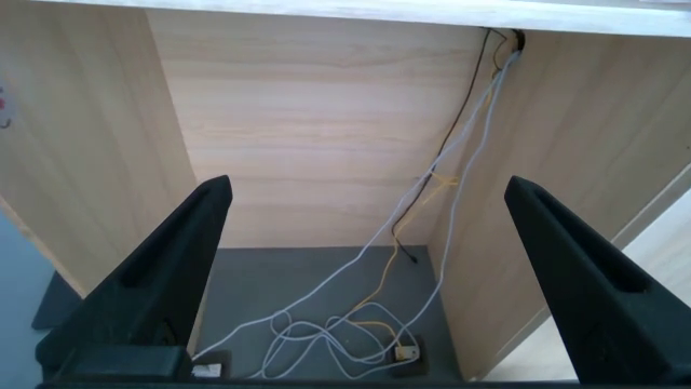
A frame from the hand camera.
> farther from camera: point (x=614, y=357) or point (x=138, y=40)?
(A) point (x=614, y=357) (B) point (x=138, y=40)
(B)
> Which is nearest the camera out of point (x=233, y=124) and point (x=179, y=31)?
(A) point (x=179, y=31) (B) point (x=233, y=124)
(A)
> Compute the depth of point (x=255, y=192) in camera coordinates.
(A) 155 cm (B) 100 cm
(B)
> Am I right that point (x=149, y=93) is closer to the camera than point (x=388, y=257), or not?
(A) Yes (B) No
(A)
